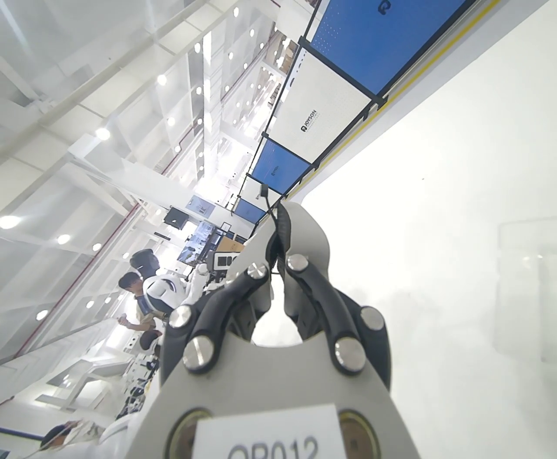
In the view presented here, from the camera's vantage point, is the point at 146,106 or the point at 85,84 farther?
the point at 146,106

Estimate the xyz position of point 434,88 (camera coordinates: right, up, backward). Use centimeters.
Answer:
(110.5, 93.6, -142.4)

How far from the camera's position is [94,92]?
4524 mm

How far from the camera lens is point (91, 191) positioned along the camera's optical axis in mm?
5542

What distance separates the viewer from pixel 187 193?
523.4 centimetres

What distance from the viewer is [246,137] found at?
302.83 inches

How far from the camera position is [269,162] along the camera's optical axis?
344.7cm

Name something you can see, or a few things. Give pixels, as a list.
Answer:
- zip tie (264, 191)

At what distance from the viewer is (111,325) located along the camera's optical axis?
21.965 ft

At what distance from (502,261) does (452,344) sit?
8.5 cm

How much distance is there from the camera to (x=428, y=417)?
0.16 m

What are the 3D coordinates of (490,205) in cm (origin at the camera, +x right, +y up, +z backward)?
(21.4, 1.3, -20.2)

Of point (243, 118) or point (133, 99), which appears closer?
point (133, 99)

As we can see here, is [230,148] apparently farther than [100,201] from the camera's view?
Yes

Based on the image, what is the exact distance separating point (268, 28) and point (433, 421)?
33.749 feet

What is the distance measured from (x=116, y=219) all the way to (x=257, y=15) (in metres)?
8.86

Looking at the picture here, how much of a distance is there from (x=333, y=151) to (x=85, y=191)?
272.06 inches

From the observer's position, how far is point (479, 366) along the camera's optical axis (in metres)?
0.15
